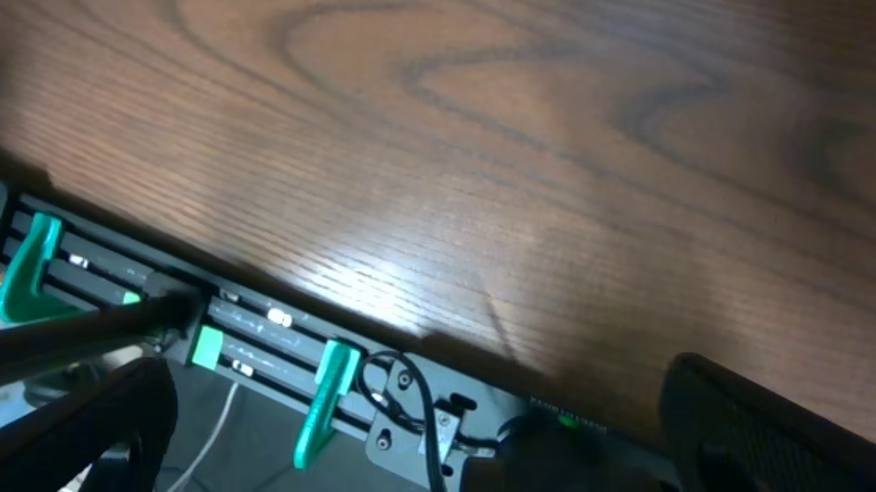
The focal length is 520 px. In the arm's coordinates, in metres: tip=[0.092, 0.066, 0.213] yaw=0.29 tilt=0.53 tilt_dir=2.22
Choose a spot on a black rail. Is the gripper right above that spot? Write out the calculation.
Black rail: pixel (251, 318)
Where the gripper would land: (488, 284)
Offset right in the image ≈ -0.148 m
Offset up in the image ≈ -0.024 m
Image right, in the arm's axes = (cos(yaw), sin(yaw)) = (cos(0.29), sin(0.29)) = (0.958, 0.286)
Image up, in the arm's axes = (-sin(yaw), cos(yaw)) = (-0.286, 0.958)
Move = offset right × image right + offset up × image up = -0.148 × (0.958, 0.286) + (-0.024) × (-0.286, 0.958) = (-0.135, -0.065) m
New position = tip + move = (0.092, 0.066) + (-0.135, -0.065) = (-0.043, 0.001) m
Distance to move = √((-0.135)² + (-0.065)²) = 0.150 m
Lined up (within 0.02 m)? 0.150 ≥ 0.02, so no
